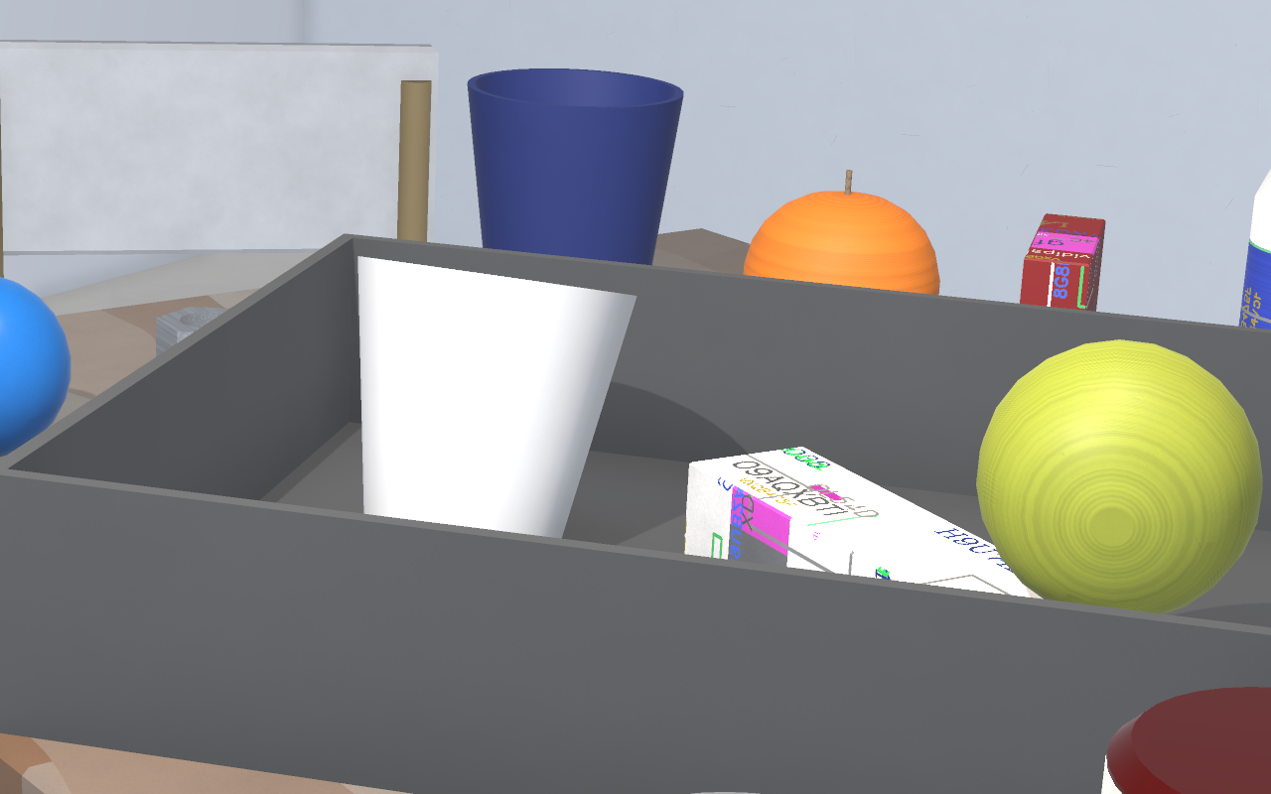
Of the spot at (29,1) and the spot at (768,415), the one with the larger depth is the spot at (29,1).
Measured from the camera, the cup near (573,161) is 106.8 cm away.
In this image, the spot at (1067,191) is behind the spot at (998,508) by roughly 372.2 cm.
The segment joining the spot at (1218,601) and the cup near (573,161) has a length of 34.6 cm.
